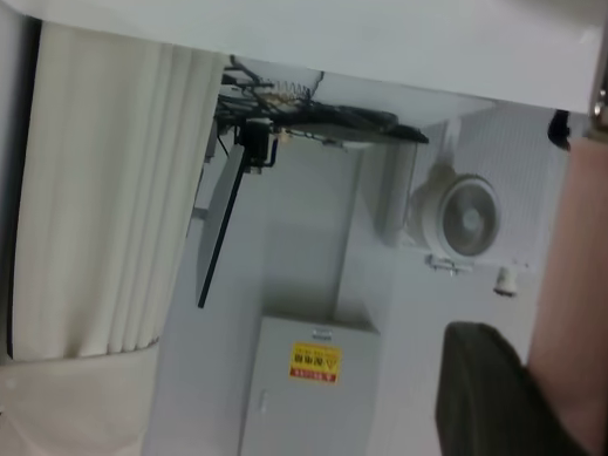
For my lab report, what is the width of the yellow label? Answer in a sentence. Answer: Measured across, the yellow label comes to 0.17 m.
